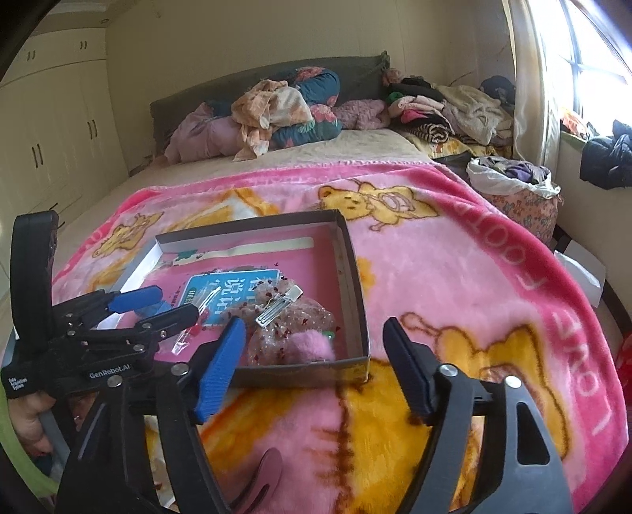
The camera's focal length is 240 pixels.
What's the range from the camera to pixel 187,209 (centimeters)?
It's 50.4 centimeters away.
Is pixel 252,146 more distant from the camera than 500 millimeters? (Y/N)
Y.
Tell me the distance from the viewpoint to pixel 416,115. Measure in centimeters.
It's about 117.3 centimeters away.
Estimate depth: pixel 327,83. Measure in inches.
Around 41.3 inches.
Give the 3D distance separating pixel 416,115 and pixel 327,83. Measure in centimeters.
Close to 56.5 centimeters.
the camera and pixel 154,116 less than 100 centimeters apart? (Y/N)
N.
